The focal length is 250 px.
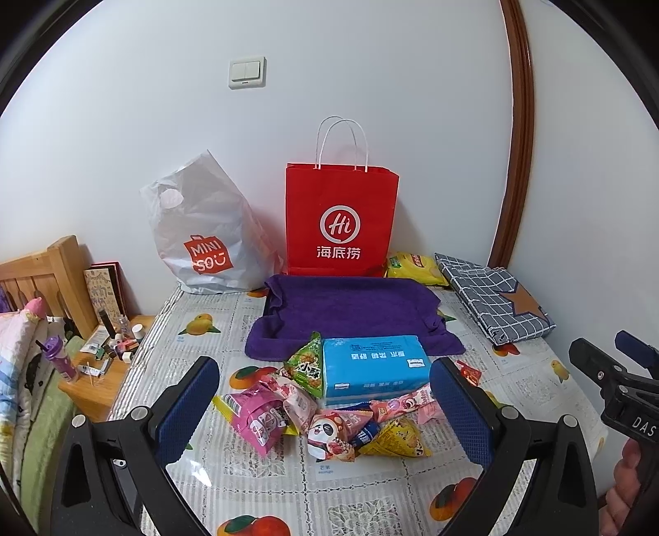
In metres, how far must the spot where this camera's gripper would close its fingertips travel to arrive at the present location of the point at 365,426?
0.215

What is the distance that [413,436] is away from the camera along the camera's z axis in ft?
0.810

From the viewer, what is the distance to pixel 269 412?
26.4 centimetres

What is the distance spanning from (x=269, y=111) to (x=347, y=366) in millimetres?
564

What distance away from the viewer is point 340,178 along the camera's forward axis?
1.514 ft

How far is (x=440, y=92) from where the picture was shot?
47.4 cm

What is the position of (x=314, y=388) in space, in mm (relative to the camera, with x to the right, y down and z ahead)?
(-15, 140, 327)

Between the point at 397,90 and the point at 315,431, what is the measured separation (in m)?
0.712

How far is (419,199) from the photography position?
63.2cm

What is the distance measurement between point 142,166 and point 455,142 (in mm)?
858

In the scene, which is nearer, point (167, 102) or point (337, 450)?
point (337, 450)

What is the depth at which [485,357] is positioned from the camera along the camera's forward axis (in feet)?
1.327

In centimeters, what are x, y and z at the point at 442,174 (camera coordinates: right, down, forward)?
(32.5, -31.0, 59.8)

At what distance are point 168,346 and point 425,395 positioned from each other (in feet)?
1.438

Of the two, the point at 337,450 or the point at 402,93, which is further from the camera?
the point at 402,93

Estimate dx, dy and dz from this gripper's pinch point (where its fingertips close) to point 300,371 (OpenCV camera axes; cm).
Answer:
(-3.2, 8.0, 19.8)

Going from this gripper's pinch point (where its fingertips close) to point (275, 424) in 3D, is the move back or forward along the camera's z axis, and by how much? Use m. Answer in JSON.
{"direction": "forward", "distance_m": 0.130}

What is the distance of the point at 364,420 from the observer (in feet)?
0.921

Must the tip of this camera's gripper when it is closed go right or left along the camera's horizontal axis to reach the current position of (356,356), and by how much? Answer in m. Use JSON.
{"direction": "right", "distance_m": 0.043}

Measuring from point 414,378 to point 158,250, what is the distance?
0.556m

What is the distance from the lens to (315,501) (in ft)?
0.679

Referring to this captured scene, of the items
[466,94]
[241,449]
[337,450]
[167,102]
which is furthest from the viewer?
[466,94]

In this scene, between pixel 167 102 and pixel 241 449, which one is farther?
pixel 167 102

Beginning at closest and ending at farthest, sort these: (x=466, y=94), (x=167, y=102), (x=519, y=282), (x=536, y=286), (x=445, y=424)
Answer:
(x=445, y=424), (x=167, y=102), (x=466, y=94), (x=536, y=286), (x=519, y=282)

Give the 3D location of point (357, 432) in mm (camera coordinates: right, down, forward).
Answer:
(40, 180, 273)

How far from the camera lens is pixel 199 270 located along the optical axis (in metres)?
0.495

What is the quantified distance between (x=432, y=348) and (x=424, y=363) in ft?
0.309
